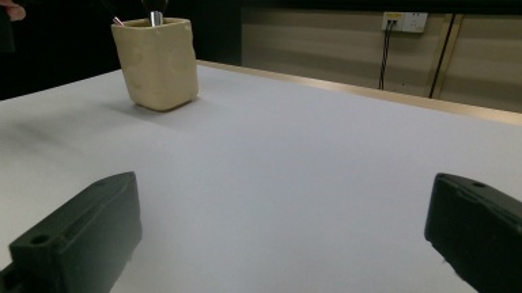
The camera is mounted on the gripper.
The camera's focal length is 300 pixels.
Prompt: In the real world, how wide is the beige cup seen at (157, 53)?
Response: About 9.4 centimeters

